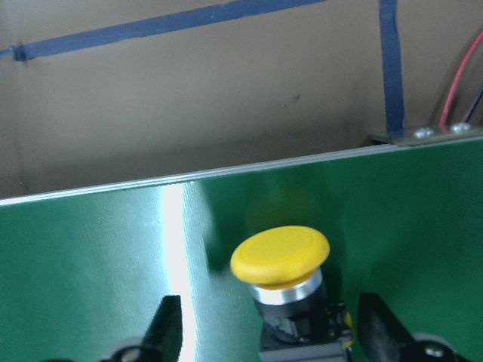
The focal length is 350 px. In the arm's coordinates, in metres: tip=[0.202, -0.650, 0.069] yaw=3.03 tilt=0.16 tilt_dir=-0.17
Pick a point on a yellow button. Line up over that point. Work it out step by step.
Yellow button: at (279, 256)
Going straight down, the gripper lands at: (268, 307)
Error right in the image ≈ 0.007 m
Error up in the image ≈ 0.030 m
Image right, in the arm's axes = (cos(yaw), sin(yaw)) = (cos(3.03), sin(3.03)) = (-0.994, 0.111)
Image up, in the arm's axes = (-sin(yaw), cos(yaw)) = (-0.111, -0.994)
Move = error right · image right + error up · image up = 0.007 · (-0.994, 0.111) + 0.030 · (-0.111, -0.994) = (-0.010, -0.029) m
Target = tip + move = (0.202, -0.650) + (-0.010, -0.029) = (0.192, -0.679) m
Distance to move = √((-0.010)² + (-0.029)²) = 0.031 m
Lined up before moving (within 0.02 m)? 0.031 ≥ 0.02, so no
